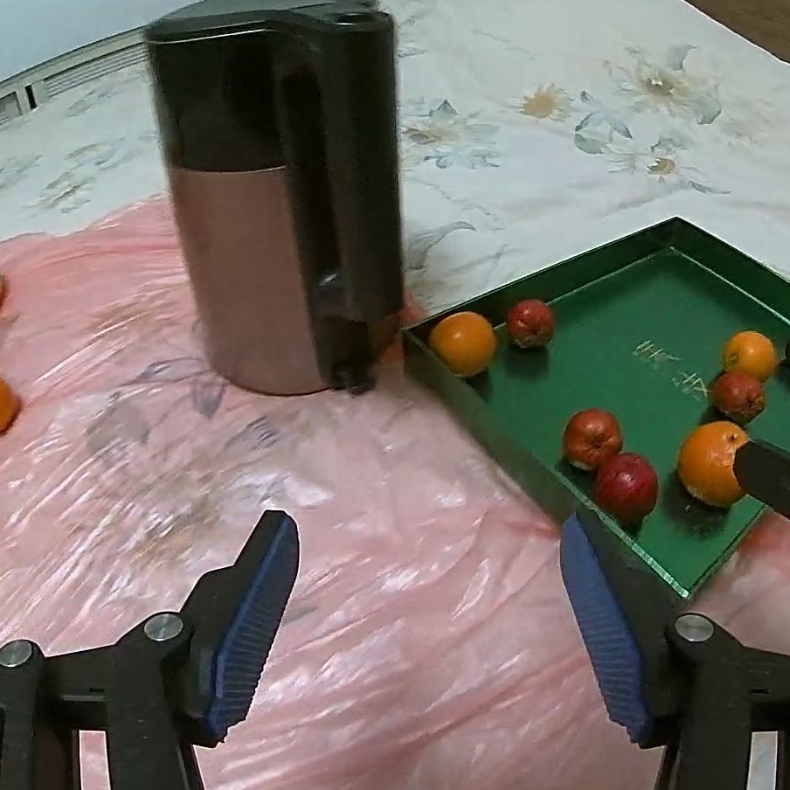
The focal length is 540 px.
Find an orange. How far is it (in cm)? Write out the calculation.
Location: (463, 339)
Opposite edges: (444, 318), (487, 365)
Size in pixels = sqrt((487 - 444)**2 + (365 - 318)**2) = 64 px
Real size ~ 3.8 cm
Distance = focal length * real size / size in pixels = 540 * 3.8 / 64 = 32.1 cm
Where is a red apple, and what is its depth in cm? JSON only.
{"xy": [628, 485], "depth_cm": 23.5}
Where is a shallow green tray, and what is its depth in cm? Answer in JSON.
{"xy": [647, 308], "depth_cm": 38.4}
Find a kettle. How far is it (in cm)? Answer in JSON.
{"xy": [273, 86], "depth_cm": 20.8}
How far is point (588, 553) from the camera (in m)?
0.103
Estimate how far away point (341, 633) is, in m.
0.210
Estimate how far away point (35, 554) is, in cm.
23.2
